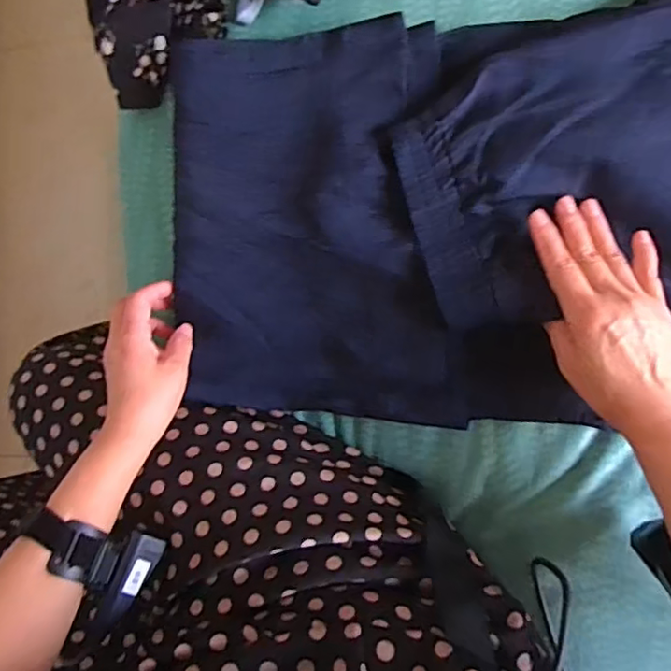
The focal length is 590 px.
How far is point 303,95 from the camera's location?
1.565 ft

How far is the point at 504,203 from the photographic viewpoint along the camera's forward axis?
44.6 cm

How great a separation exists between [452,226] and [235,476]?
256mm

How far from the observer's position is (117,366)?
0.459 metres

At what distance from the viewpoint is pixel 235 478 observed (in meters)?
0.465

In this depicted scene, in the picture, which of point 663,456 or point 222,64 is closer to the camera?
point 663,456

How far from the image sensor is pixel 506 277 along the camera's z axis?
1.442ft

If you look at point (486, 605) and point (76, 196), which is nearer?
point (486, 605)

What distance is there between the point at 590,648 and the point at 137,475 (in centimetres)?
37.8

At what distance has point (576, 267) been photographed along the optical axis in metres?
0.415

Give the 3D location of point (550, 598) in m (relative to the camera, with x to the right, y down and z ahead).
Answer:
(0.170, 0.207, 0.488)

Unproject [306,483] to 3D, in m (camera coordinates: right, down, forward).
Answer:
(-0.024, 0.114, 0.466)

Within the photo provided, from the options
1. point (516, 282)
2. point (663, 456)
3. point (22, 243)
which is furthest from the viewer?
point (22, 243)

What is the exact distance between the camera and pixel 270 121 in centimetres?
48.3

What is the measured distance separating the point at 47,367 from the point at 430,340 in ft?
1.131

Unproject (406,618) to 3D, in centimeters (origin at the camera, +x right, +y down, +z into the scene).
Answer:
(4.5, 18.2, 39.4)

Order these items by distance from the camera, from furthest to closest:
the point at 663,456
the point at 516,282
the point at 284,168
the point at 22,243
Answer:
1. the point at 22,243
2. the point at 284,168
3. the point at 516,282
4. the point at 663,456

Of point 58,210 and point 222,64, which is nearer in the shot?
point 222,64

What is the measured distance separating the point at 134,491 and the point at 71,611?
0.310ft

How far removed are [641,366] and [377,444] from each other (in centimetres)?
21.8

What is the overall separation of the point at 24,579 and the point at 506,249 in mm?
398

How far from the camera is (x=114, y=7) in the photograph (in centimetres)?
49.8

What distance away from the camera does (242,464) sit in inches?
18.52
